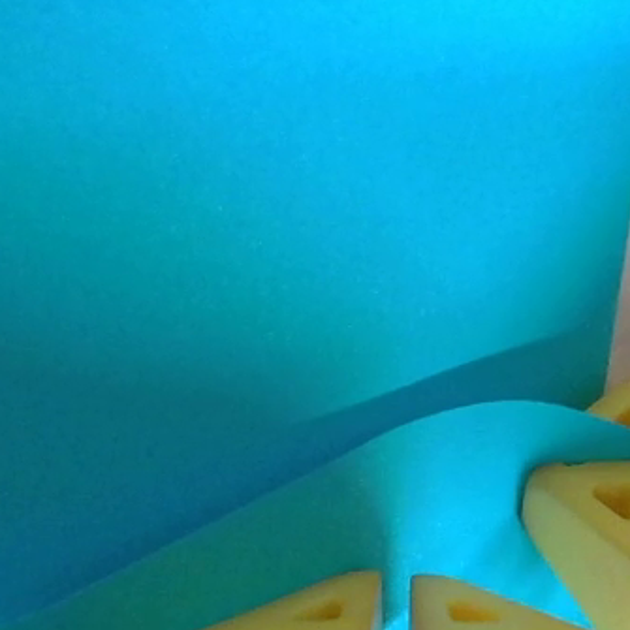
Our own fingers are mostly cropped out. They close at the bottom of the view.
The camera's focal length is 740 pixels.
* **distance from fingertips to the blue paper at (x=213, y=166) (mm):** 59
